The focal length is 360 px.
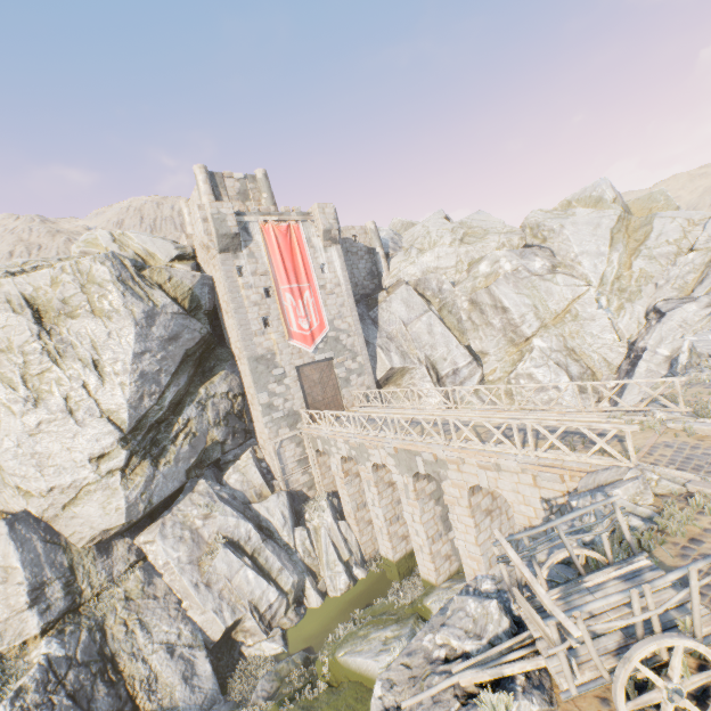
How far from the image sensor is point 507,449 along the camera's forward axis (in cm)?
1160

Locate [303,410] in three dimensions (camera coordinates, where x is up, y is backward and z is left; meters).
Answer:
(-3.45, -22.88, 3.25)

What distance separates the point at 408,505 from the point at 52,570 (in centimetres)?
1578

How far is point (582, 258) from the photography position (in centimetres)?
2714

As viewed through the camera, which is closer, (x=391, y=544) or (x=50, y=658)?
(x=50, y=658)

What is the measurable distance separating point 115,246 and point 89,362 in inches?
340

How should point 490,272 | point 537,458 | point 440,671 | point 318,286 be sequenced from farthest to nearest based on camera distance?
point 490,272 → point 318,286 → point 537,458 → point 440,671

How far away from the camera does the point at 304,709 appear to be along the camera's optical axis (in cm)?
1306

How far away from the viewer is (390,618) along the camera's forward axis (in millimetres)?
15641

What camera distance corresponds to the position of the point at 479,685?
473 centimetres

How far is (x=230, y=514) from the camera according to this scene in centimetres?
1949

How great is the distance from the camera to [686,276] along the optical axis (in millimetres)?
23383

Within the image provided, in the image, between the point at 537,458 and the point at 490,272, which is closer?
the point at 537,458

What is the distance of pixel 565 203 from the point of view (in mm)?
31498

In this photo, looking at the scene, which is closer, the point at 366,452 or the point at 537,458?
the point at 537,458

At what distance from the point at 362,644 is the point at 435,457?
783 centimetres

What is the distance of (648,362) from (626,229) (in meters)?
12.5

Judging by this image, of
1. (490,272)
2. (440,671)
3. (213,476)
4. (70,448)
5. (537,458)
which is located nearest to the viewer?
(440,671)

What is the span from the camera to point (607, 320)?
2526 centimetres

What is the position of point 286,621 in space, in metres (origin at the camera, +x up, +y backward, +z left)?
(-13.35, -18.38, 3.46)

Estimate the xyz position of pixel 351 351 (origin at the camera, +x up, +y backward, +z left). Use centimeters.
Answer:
(30, -2675, 30)

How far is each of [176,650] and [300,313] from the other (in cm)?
1822

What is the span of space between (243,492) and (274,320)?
10613 millimetres
